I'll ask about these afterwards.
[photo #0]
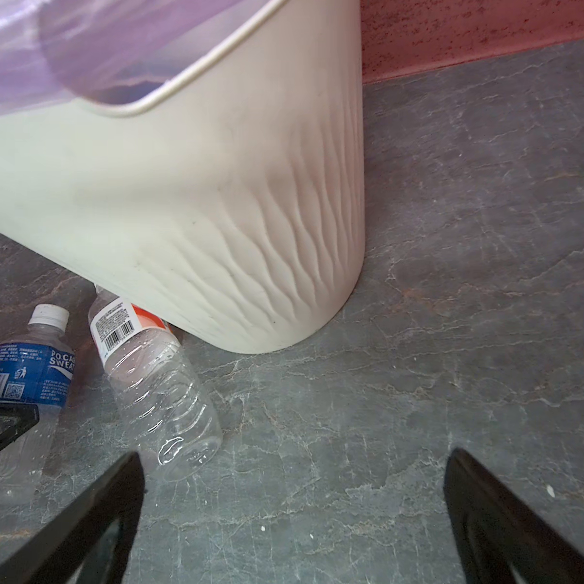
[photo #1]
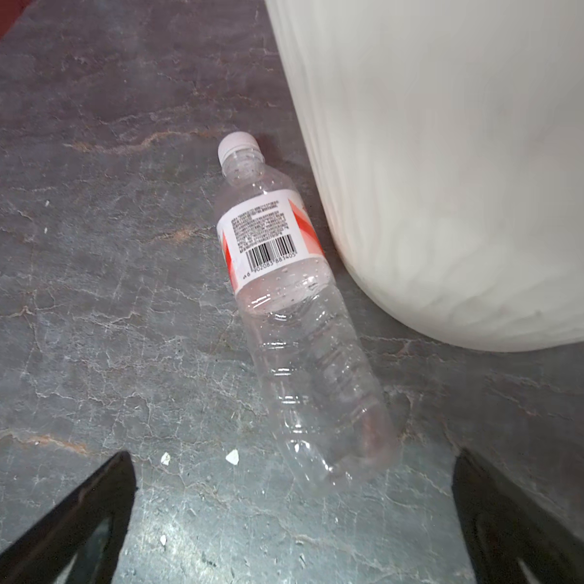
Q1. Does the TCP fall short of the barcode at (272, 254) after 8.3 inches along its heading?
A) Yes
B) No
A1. B

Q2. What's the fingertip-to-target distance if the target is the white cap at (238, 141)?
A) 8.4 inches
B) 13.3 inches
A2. A

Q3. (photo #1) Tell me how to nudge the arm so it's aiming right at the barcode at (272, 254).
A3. left by 0.3 inches, then up by 0.6 inches

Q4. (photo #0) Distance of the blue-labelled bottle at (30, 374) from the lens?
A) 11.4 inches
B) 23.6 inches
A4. A

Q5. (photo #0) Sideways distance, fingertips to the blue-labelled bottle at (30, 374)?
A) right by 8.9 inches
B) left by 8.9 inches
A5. B

